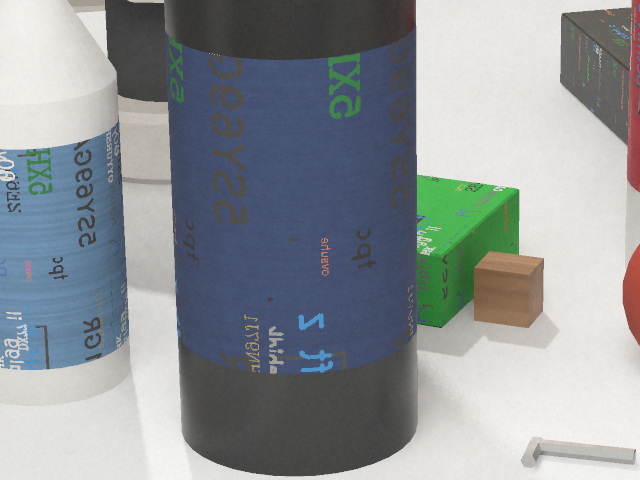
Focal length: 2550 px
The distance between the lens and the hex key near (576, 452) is 91.6 cm.
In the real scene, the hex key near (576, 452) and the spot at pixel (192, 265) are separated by 15.4 cm, point to point.
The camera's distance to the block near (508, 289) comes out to 102.7 cm.
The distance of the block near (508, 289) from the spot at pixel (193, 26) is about 22.3 cm.
